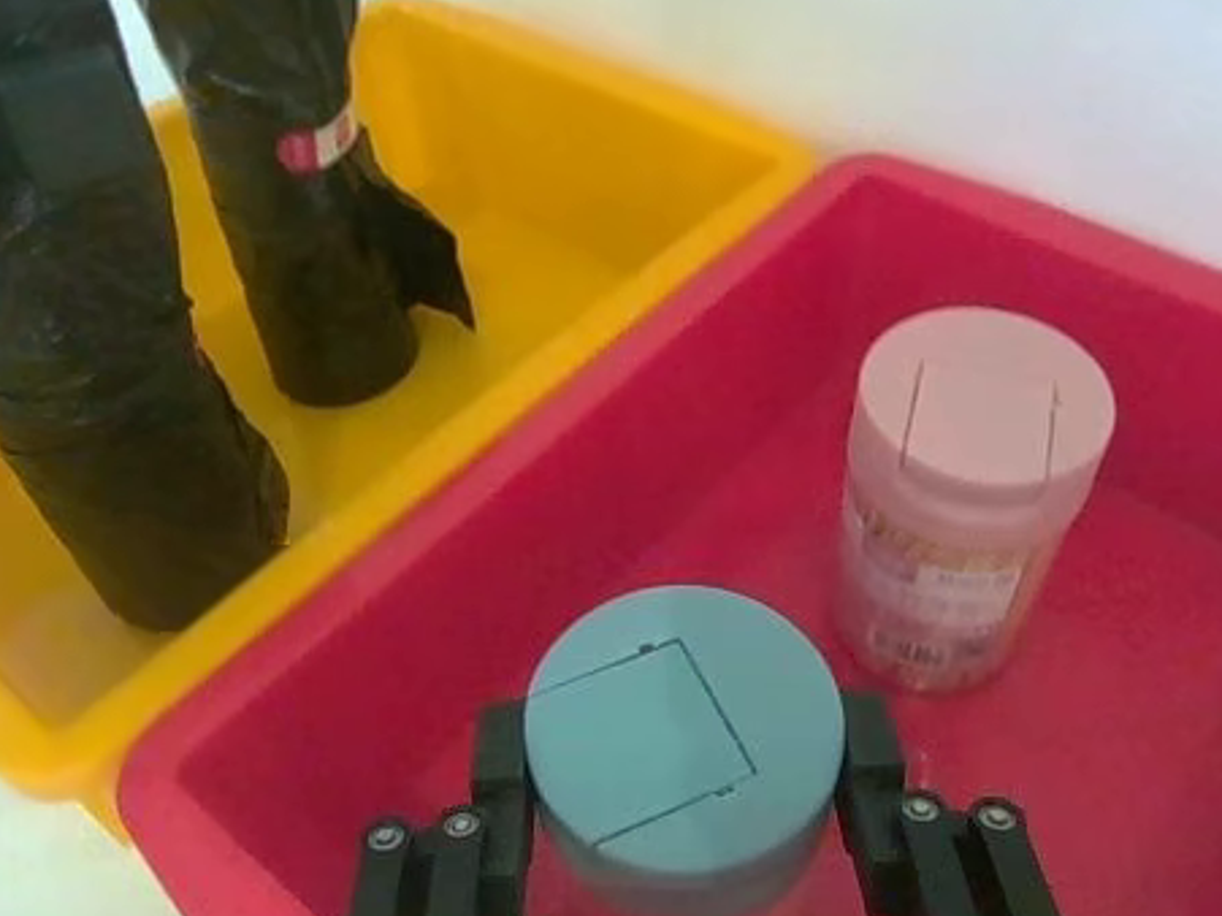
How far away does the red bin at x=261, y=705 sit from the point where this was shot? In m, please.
It's about 0.186 m away.
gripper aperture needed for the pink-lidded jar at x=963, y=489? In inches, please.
I'd say 1.8 in.
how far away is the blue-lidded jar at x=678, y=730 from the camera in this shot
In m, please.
Roughly 0.154 m from the viewpoint.
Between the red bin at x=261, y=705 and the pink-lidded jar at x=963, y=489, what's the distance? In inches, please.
Straight line: 5.2 in.
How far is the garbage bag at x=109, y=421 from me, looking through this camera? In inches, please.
Looks like 8.4 in.
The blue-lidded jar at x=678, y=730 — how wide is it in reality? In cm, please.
It measures about 4.6 cm.
